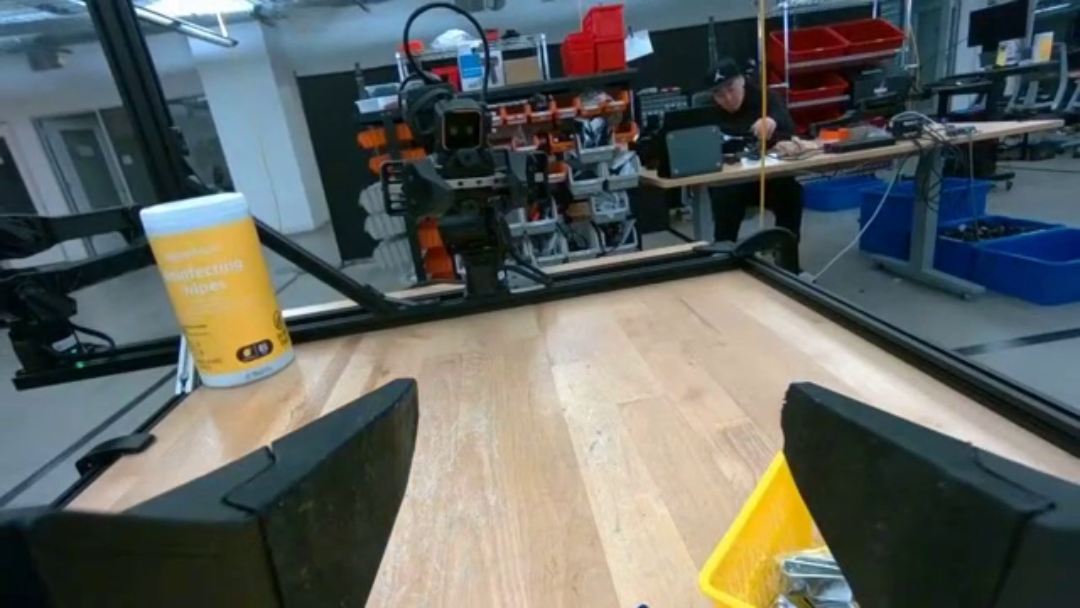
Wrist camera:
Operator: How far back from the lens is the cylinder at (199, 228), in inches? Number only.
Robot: 22.8
